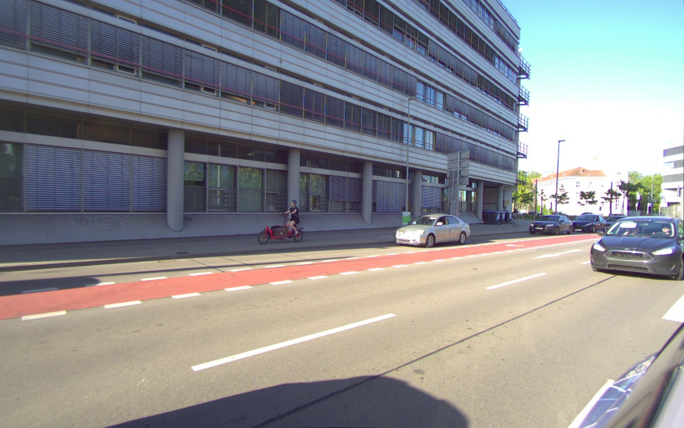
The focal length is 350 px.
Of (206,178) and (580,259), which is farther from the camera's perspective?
(206,178)

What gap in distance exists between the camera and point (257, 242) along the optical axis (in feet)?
47.2

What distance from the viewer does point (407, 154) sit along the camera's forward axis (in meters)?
24.2

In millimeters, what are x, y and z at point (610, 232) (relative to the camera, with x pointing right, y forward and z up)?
(7426, 9604, -584)

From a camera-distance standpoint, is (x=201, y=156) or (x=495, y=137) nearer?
(x=201, y=156)

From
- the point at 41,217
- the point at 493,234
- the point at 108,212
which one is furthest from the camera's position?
the point at 493,234

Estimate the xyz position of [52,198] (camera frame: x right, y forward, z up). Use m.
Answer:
(-9.55, 11.86, 0.35)

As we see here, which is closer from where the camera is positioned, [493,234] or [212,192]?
[212,192]

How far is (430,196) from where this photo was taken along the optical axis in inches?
1144

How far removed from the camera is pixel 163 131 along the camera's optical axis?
1438 cm

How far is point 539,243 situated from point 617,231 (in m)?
8.26

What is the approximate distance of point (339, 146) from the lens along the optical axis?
64.6 feet

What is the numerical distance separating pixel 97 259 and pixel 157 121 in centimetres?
550

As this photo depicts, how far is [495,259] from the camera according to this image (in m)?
11.4

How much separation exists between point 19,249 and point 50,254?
1575 mm

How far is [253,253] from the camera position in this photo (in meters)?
12.7

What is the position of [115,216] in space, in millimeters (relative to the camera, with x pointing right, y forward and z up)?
(-8177, 13008, -231)

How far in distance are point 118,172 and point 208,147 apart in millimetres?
3773

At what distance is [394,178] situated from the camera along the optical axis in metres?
25.3

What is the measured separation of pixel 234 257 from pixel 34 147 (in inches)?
291

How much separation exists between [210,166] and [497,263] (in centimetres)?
1238

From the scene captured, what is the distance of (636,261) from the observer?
329 inches

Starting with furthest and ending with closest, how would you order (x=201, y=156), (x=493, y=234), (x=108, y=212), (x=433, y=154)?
(x=433, y=154) → (x=493, y=234) → (x=201, y=156) → (x=108, y=212)
